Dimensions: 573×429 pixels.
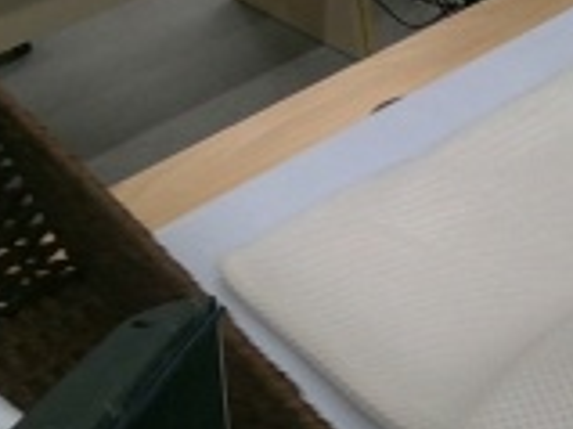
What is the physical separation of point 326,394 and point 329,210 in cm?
11.2

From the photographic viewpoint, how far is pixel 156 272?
25.2 cm

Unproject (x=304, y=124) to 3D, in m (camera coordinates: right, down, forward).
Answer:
(0.014, -0.058, 0.527)

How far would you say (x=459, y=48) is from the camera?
0.568m

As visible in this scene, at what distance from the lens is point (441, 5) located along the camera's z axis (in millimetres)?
1871

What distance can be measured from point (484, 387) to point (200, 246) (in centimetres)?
18.0

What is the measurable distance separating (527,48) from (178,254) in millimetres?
277

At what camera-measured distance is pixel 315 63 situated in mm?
1847

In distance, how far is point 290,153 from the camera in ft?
1.665

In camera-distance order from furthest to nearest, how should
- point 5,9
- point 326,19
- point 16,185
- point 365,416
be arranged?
point 326,19, point 5,9, point 16,185, point 365,416

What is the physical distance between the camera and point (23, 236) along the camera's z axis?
0.408 metres

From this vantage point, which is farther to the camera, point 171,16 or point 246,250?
point 171,16

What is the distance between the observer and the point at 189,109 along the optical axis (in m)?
1.785

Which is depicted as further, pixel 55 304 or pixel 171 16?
pixel 171 16

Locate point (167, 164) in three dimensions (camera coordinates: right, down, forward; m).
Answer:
(-0.074, -0.031, 0.529)

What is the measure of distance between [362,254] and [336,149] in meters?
0.104

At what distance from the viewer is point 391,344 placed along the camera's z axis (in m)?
0.345

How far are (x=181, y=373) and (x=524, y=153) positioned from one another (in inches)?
14.68

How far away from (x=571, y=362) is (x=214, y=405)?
23.9 cm

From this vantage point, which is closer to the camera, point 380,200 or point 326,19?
point 380,200

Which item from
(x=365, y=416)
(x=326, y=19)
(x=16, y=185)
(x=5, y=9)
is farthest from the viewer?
(x=326, y=19)

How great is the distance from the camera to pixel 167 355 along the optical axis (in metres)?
0.090

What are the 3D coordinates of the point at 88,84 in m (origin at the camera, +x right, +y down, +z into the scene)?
(-0.446, -0.293, 1.943)
